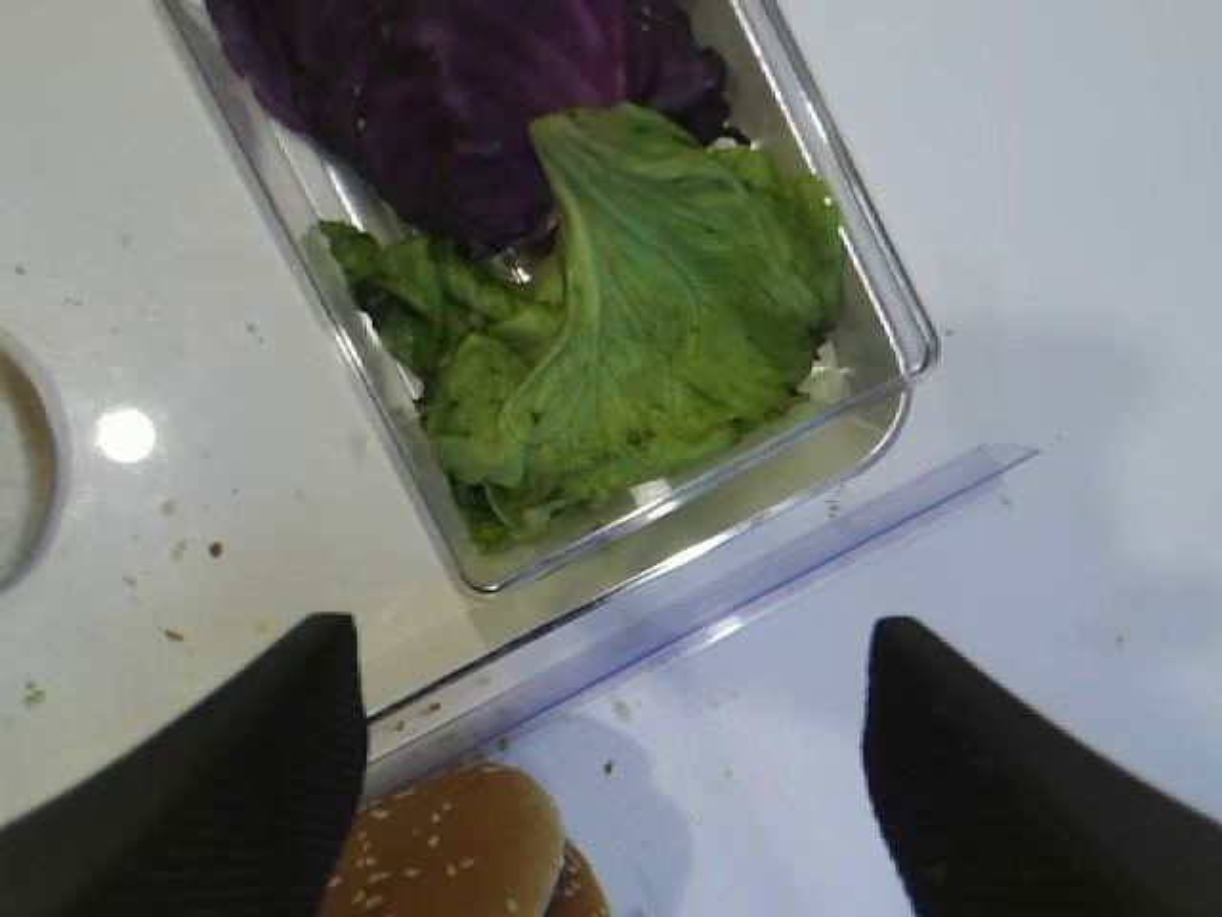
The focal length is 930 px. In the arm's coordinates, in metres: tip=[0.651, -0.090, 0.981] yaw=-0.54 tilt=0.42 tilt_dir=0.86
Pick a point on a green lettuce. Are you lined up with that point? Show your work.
Green lettuce: at (663, 335)
Spot straight below the gripper: (569, 559)
Offset right in the picture ≈ 0.024 m
Offset up in the picture ≈ 0.063 m
Picture right, in the arm's axes = (cos(yaw), sin(yaw)) = (cos(-0.54), sin(-0.54)) = (0.858, -0.514)
Picture up, in the arm's axes = (-sin(yaw), cos(yaw)) = (0.514, 0.858)
Move = offset right · picture right + offset up · picture up = 0.024 · (0.858, -0.514) + 0.063 · (0.514, 0.858) = (0.053, 0.042) m
Goal = tip + move = (0.651, -0.090) + (0.053, 0.042) = (0.704, -0.048) m
Length of the move = √(0.053² + 0.042²) = 0.068 m
Lined up (within 0.02 m)? 0.068 ≥ 0.02, so no
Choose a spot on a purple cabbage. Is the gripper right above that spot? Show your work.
Purple cabbage: at (422, 90)
Spot straight below the gripper: (569, 559)
Offset right in the picture ≈ -0.040 m
Offset up in the picture ≈ 0.119 m
Picture right, in the arm's axes = (cos(yaw), sin(yaw)) = (cos(-0.54), sin(-0.54)) = (0.858, -0.514)
Picture up, in the arm's axes = (-sin(yaw), cos(yaw)) = (0.514, 0.858)
Move = offset right · picture right + offset up · picture up = -0.040 · (0.858, -0.514) + 0.119 · (0.514, 0.858) = (0.027, 0.123) m
Goal = tip + move = (0.651, -0.090) + (0.027, 0.123) = (0.678, 0.033) m
Length of the move = √(0.027² + 0.123²) = 0.126 m
Lined up (within 0.02 m)? 0.126 ≥ 0.02, so no
